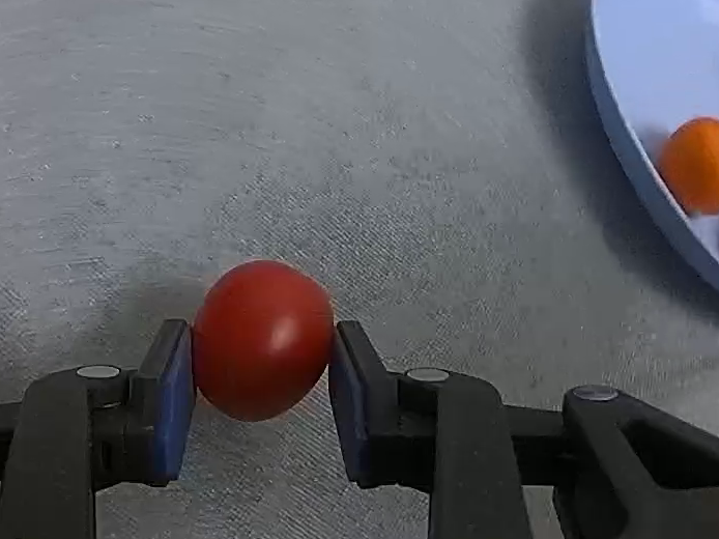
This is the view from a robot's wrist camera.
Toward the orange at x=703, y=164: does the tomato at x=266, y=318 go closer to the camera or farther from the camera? farther
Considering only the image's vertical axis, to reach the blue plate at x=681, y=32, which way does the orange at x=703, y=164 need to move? up
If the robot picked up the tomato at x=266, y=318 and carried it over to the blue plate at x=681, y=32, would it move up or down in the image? up
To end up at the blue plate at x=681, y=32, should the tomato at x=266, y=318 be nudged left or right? right
